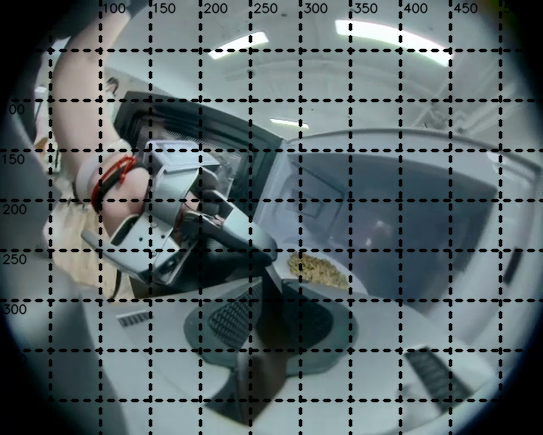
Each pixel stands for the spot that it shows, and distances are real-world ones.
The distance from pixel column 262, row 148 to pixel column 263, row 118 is 531.0 centimeters.
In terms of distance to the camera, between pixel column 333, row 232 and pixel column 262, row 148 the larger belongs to pixel column 333, row 232.
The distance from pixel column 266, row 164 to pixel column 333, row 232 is 30.1 centimeters.
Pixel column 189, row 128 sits 17.8 centimeters from the camera.
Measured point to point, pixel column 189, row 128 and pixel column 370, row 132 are 26.9 centimeters apart.
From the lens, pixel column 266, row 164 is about 23.8 centimeters away.
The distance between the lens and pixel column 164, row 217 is 8.4 centimeters.
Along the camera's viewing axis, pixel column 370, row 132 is 10.1 centimeters out.
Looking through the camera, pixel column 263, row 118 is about 418.4 centimeters away.
